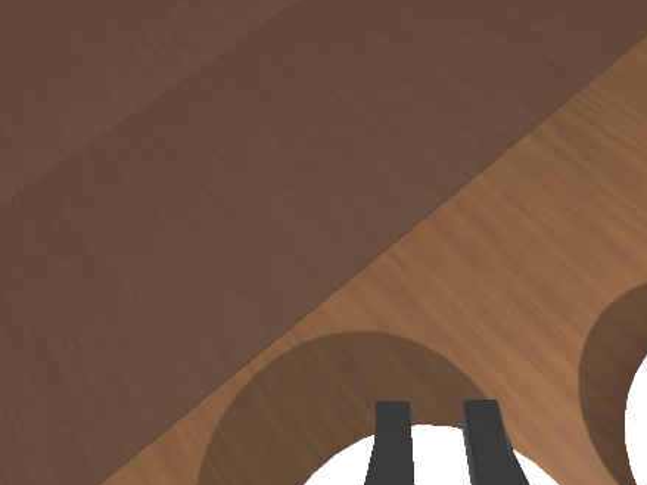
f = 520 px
* **left/right shift for pixel [506, 276]:** 8.3 cm right
* **fingertip distance (pixel [379, 353]):** 27.5 cm
